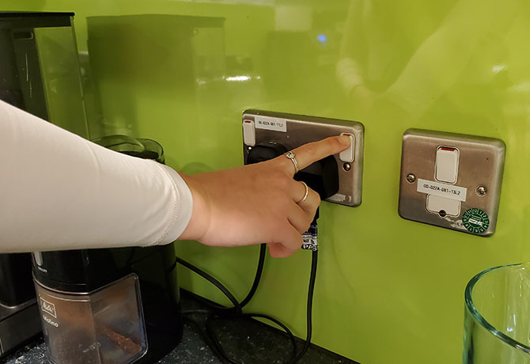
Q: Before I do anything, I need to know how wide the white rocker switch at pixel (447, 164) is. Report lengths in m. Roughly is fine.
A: 0.02 m
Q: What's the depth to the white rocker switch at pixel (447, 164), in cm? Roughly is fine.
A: 71 cm
